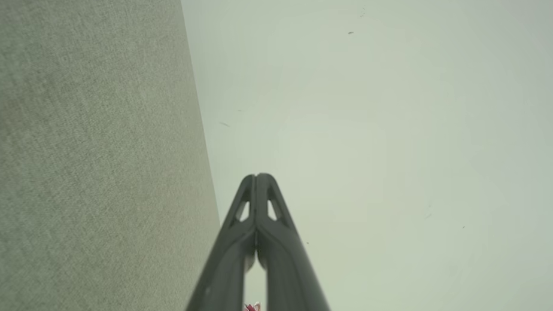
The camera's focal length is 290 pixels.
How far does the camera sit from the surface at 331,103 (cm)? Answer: The camera is 56.7 cm from the surface at 331,103.
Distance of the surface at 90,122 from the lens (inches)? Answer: The camera is 7.4 in from the surface at 90,122.
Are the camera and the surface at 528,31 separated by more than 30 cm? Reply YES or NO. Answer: YES
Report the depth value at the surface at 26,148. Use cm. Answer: Somewhere near 13.8 cm.
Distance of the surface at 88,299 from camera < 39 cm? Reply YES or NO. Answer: YES
